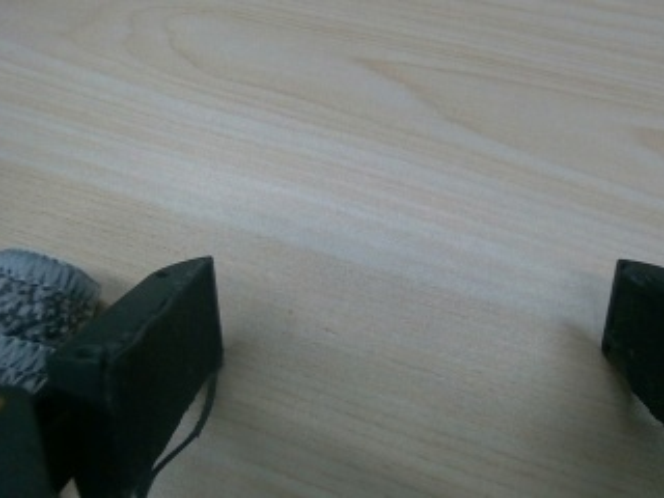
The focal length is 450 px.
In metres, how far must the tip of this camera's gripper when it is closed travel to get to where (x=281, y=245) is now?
0.03

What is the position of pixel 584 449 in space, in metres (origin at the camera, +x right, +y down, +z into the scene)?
(0.052, 0.041, 0.088)

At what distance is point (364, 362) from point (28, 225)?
9.4 cm

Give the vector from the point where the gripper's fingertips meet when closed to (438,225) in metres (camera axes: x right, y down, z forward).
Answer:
(0.009, -0.013, 0.004)

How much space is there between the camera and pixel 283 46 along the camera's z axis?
0.15 metres

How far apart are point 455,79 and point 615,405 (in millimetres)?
102

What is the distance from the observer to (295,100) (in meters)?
0.14

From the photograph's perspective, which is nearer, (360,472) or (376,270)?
(360,472)

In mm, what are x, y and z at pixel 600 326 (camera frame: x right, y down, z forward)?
(62, 18, 99)

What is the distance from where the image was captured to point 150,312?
0.07 meters

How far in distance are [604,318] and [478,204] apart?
0.04 metres

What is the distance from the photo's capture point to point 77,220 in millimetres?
124

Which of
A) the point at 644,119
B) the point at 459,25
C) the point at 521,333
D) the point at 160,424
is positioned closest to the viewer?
the point at 160,424

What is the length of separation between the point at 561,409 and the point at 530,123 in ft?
0.27

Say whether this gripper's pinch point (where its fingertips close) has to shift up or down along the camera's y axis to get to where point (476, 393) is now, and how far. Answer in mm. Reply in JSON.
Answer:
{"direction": "down", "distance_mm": 25}

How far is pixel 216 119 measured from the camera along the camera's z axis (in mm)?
138

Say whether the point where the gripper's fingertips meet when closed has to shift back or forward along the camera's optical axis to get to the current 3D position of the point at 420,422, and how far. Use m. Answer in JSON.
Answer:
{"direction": "back", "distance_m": 0.018}

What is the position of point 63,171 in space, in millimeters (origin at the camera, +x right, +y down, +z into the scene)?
(-74, -22, 132)

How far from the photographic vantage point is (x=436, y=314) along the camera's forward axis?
10.4 centimetres

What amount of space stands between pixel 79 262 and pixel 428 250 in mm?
87

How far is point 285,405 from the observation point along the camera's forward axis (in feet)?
0.32

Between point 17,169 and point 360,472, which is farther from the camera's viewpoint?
point 17,169

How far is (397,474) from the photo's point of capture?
0.09 metres

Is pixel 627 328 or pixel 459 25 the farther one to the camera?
pixel 459 25

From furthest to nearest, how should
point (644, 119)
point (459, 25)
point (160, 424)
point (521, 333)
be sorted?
point (459, 25) → point (644, 119) → point (521, 333) → point (160, 424)

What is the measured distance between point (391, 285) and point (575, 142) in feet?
0.23

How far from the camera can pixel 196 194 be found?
12.5 centimetres
